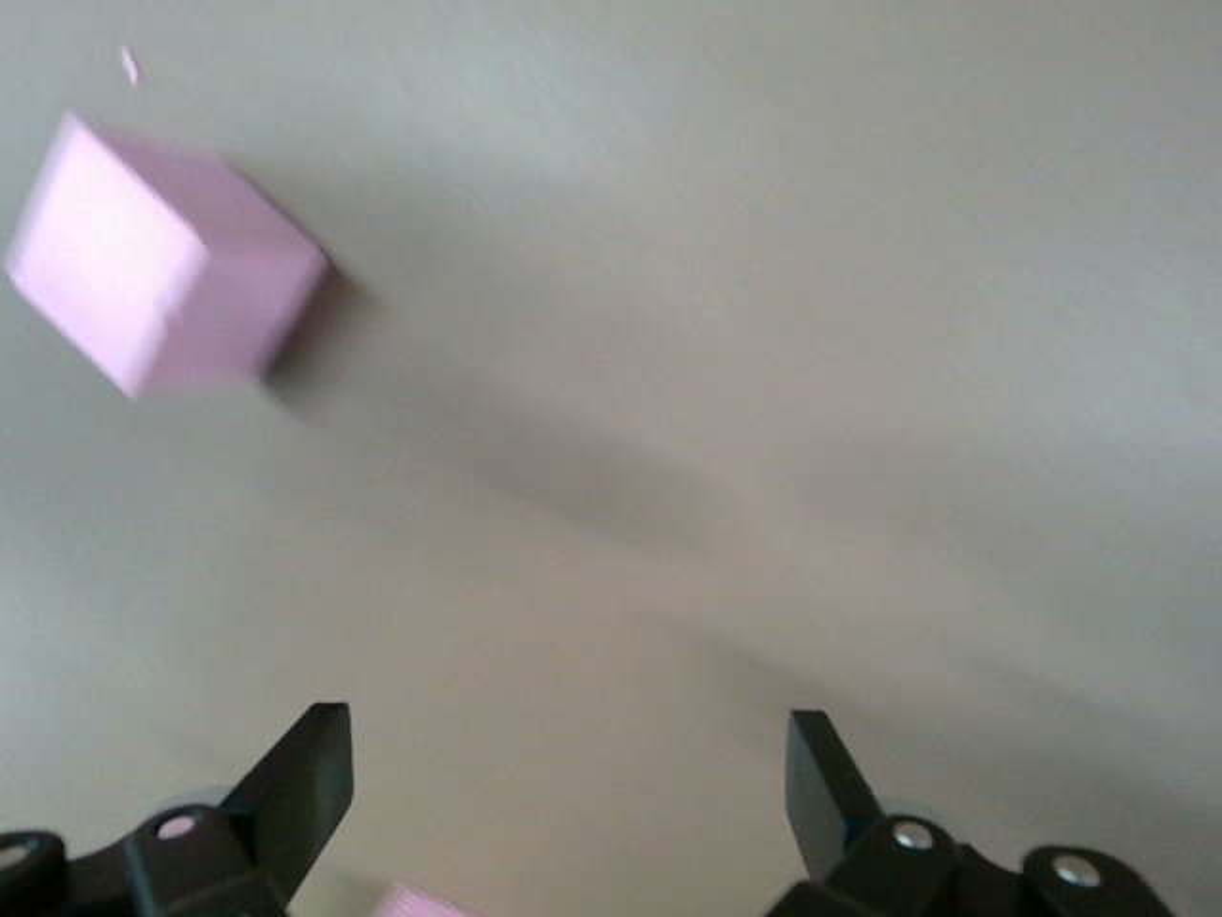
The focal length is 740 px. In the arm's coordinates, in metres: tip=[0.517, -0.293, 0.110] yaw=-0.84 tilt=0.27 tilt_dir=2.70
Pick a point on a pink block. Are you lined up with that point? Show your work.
Pink block: pixel (149, 253)
Going straight down, the gripper lands at: (666, 575)
Gap right in the image ≈ -0.154 m
Gap up in the image ≈ 0.118 m
Image right, in the arm's axes = (cos(yaw), sin(yaw)) = (cos(-0.84), sin(-0.84)) = (0.667, -0.745)
Image up, in the arm's axes = (-sin(yaw), cos(yaw)) = (0.745, 0.667)
Move = gap right * image right + gap up * image up = -0.154 * (0.667, -0.745) + 0.118 * (0.745, 0.667) = (-0.015, 0.193) m
New position = tip + move = (0.517, -0.293) + (-0.015, 0.193) = (0.502, -0.100) m
Distance to move = sqrt((-0.015)^2 + 0.193^2) = 0.194 m
Lined up (within 0.02 m)? 0.194 >= 0.02, so no
